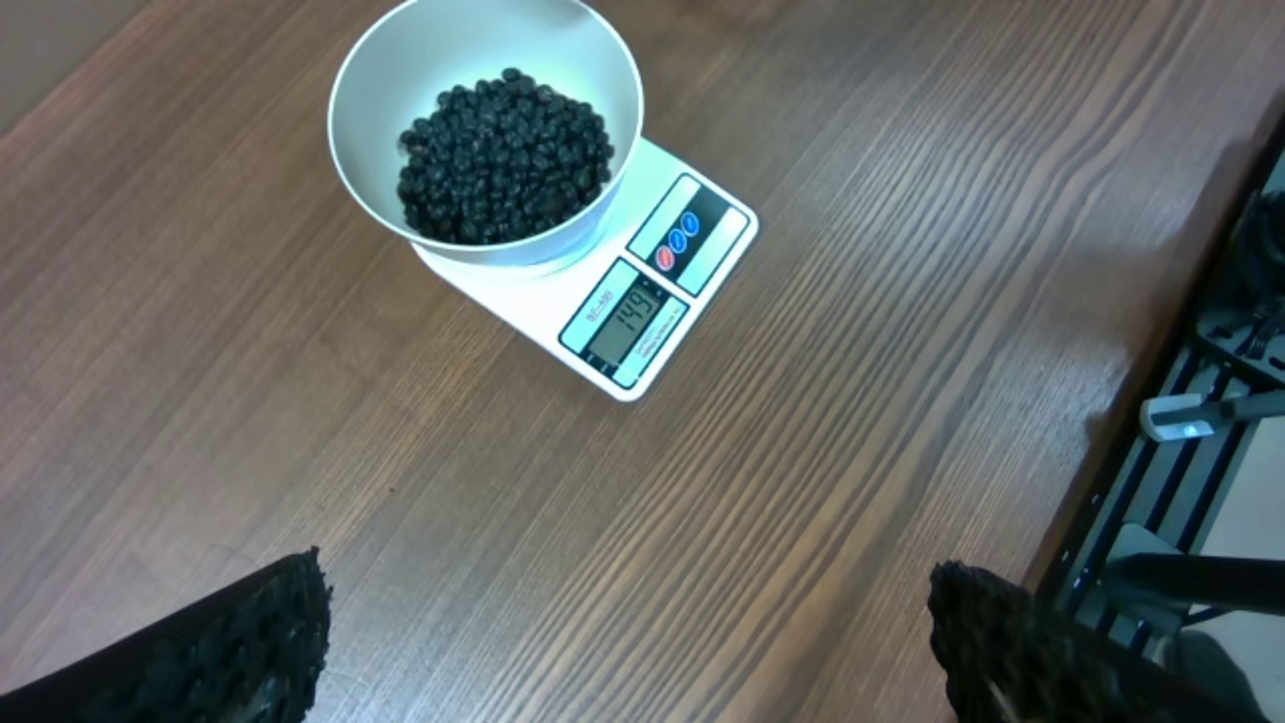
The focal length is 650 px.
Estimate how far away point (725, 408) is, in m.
0.412
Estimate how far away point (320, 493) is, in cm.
39.5
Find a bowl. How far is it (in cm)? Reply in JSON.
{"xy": [444, 43], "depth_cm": 38.8}
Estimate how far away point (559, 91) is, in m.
0.415
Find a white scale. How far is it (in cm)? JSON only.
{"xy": [605, 304], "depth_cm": 40.4}
